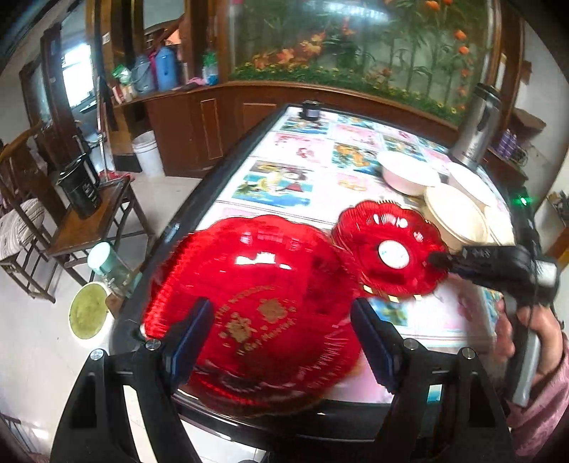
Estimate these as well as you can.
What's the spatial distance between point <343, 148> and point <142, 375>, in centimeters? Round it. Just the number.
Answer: 53
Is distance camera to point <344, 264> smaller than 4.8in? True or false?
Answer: False.
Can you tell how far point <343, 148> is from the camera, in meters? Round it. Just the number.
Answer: 0.47
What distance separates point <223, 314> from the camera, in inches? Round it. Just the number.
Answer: 8
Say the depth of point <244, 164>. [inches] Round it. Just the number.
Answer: 16
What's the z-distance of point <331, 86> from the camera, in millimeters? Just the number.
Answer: 1092
